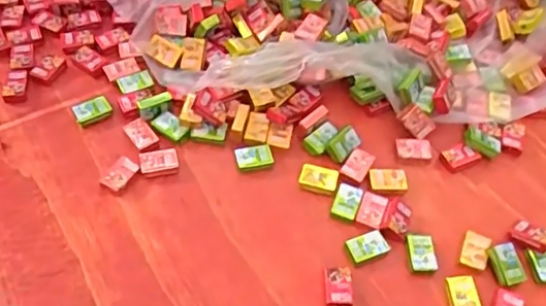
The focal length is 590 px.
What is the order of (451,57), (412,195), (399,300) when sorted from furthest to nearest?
(451,57) → (412,195) → (399,300)

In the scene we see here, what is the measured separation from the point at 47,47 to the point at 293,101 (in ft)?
0.65

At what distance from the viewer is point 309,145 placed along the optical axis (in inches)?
16.77

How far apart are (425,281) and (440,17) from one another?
23.1 cm

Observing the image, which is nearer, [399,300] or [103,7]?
[399,300]

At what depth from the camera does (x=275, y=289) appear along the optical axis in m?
0.37

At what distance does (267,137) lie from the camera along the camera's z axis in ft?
1.39

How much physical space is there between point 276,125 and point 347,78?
68mm

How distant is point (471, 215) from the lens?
1.338 ft

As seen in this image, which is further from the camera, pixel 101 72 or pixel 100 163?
pixel 101 72

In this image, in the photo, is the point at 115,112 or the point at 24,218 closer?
the point at 24,218

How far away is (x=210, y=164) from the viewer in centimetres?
41.6

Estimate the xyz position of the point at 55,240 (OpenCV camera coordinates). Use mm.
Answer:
(-140, 56, 372)

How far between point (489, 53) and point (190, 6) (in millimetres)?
245

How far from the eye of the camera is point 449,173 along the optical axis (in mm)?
428

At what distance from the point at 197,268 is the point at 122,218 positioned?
6.4cm

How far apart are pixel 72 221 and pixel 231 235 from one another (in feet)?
0.34

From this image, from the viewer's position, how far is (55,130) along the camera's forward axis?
420 mm

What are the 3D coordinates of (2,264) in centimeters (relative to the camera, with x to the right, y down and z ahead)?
(-17.0, 7.0, 36.2)

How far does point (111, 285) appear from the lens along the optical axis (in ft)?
1.18

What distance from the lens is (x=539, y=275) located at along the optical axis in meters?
0.38

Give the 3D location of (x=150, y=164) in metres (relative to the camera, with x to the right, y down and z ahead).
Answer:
(-0.085, 0.008, 0.404)

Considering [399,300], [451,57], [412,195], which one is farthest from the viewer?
[451,57]
